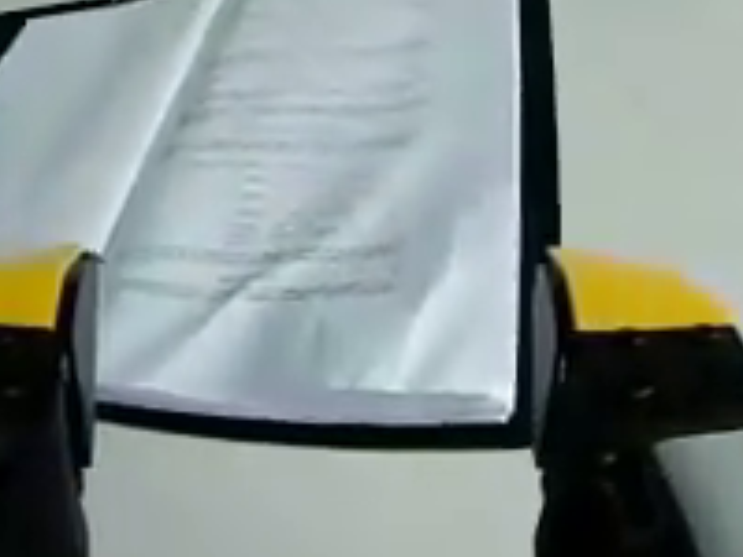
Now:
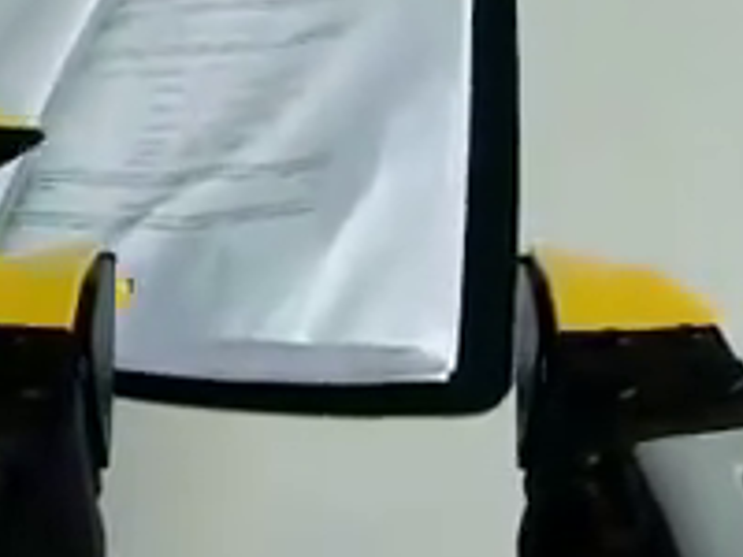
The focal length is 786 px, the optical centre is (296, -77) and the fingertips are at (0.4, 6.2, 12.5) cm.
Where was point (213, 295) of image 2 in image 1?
[315, 356]
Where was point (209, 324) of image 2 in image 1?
[314, 380]
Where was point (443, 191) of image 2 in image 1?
[503, 274]
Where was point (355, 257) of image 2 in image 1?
[435, 329]
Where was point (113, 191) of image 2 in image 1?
[211, 266]
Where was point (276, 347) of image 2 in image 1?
[371, 397]
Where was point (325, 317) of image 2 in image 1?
[414, 376]
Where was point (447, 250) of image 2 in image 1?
[506, 321]
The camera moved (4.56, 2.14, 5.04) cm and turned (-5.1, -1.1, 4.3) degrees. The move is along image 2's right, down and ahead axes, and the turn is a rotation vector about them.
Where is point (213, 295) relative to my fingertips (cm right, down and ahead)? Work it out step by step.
Match in image 1: (315, 356)
Lens distortion: too large to triangulate
Depth by eye ≈ 21.0 cm
Right of the camera ≈ -2.4 cm
Down from the camera ≈ 10.8 cm
Offset = (right, down, depth) − fingertips = (-2.4, 10.8, 21.0) − (0.4, 6.2, 12.5) = (-2.8, 4.6, 8.5) cm
Between the fingers? no
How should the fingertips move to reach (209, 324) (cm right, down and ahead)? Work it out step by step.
Match in image 1: (314, 380)
Lens distortion: too large to triangulate
Depth by eye ≈ 20.2 cm
Right of the camera ≈ -2.5 cm
Down from the camera ≈ 11.4 cm
Offset = (right, down, depth) − fingertips = (-2.5, 11.4, 20.2) − (0.4, 6.2, 12.5) = (-2.9, 5.2, 7.7) cm
Between the fingers? no
